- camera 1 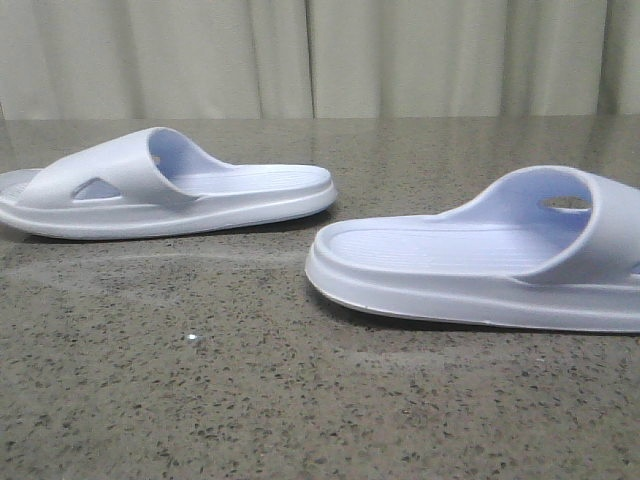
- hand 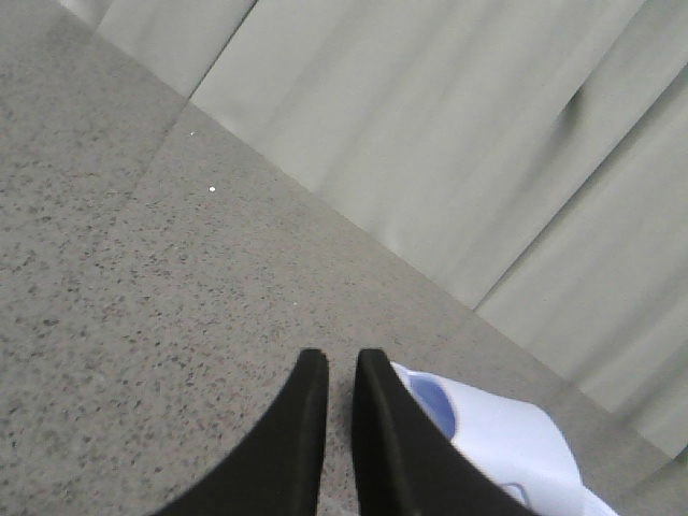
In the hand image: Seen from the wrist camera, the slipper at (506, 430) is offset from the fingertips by 0.093 m to the right.
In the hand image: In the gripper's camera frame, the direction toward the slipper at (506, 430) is down.
